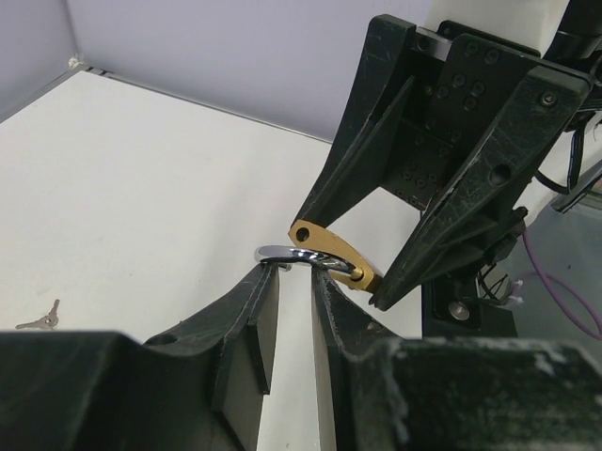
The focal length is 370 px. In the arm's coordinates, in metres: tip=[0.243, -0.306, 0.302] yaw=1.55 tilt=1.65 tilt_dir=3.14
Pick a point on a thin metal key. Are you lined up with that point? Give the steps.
Thin metal key: pixel (49, 321)
Spot straight below the gripper: (293, 269)
Offset right in the picture ≈ -0.222 m
Offset up in the picture ≈ 0.104 m (measured parallel to the ground, though from here the point appears below the landing spot)
Picture right, in the arm's axes = (cos(yaw), sin(yaw)) = (cos(1.55), sin(1.55)) = (0.021, 1.000)
Picture up, in the arm's axes = (-sin(yaw), cos(yaw)) = (-1.000, 0.021)
Move = offset right × picture right + offset up × picture up = -0.222 × (0.021, 1.000) + 0.104 × (-1.000, 0.021) = (-0.109, -0.220) m
New position = tip + move = (0.243, -0.306) + (-0.109, -0.220) = (0.134, -0.526) m
Distance to move = √((-0.109)² + (-0.220)²) = 0.246 m
Lined up (within 0.02 m)? 0.246 ≥ 0.02, so no
